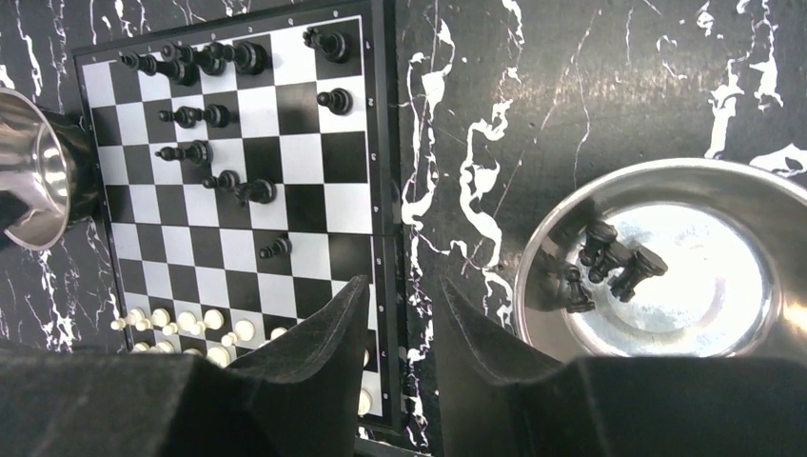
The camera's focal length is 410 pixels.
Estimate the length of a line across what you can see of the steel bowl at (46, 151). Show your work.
Real size ≈ 11.7 cm
Edges: (48, 111), (48, 248)
Size in the image = 248 - 111 = 137 px
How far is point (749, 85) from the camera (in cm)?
18.7
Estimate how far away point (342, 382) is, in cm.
8.2
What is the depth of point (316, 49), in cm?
23.5
